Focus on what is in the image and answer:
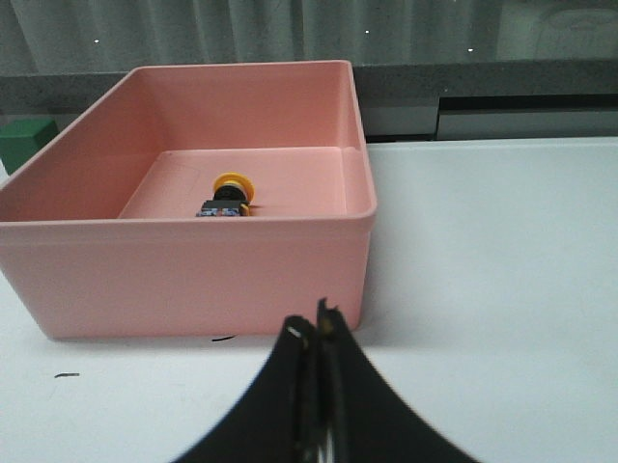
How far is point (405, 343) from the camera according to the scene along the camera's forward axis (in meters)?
0.32

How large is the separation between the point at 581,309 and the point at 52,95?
22.92 inches

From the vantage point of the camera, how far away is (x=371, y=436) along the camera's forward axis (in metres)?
0.07

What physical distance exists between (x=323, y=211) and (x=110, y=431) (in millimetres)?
258

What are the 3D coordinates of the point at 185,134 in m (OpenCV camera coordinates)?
(-0.144, -0.103, 0.571)

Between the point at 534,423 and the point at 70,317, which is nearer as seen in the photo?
the point at 534,423

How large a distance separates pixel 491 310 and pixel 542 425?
0.09 meters

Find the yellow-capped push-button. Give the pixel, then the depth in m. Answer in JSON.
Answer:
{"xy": [227, 195], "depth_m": 0.425}

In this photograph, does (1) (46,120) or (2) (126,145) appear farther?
(1) (46,120)

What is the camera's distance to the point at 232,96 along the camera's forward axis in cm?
54.6

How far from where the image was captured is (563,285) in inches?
14.19

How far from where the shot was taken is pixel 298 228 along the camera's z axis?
0.880 feet

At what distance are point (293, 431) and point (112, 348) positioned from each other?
292mm

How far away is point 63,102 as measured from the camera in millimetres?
570

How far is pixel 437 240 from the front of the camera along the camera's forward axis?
413 mm

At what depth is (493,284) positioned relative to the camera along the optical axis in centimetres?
36.4

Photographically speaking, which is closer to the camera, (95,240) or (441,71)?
(95,240)

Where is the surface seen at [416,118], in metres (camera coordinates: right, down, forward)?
(0.135, -0.124, 0.579)
